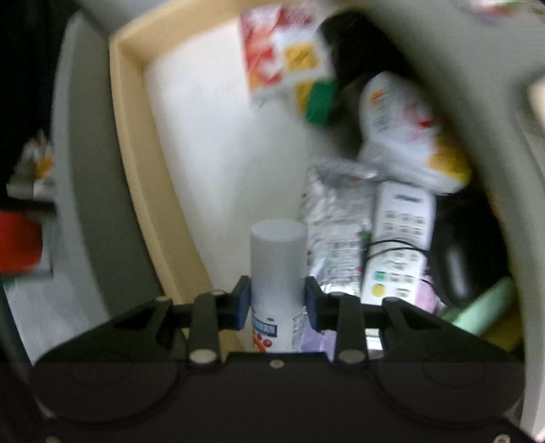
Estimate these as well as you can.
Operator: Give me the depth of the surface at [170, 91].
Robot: 0.229 m
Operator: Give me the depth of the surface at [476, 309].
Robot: 0.181 m
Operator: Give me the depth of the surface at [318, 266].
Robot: 0.198 m
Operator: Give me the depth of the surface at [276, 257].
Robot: 0.115 m
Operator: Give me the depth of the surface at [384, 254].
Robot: 0.188 m
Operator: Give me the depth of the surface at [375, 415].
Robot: 0.037 m
